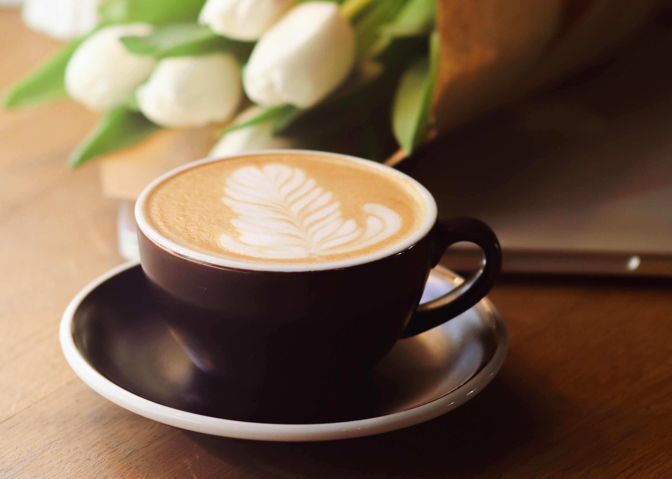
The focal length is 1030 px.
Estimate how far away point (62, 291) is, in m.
0.476
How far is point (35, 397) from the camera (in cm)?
39.4
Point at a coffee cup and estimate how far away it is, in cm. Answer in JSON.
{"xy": [299, 265], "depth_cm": 34.4}
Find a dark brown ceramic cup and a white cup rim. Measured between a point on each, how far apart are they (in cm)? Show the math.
Dark brown ceramic cup: pixel (308, 304), depth ≈ 34.7 cm
White cup rim: pixel (282, 268), depth ≈ 34.2 cm
Difference across the image ≈ 1.5 cm
Depth difference = 34.7 - 34.2 = 0.5 cm
Distance = √(difference across the image² + depth difference²) = √(1.5² + 0.5²) = 1.6 cm
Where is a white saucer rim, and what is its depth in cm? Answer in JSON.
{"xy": [271, 429], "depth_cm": 32.6}
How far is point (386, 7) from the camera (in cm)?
53.8
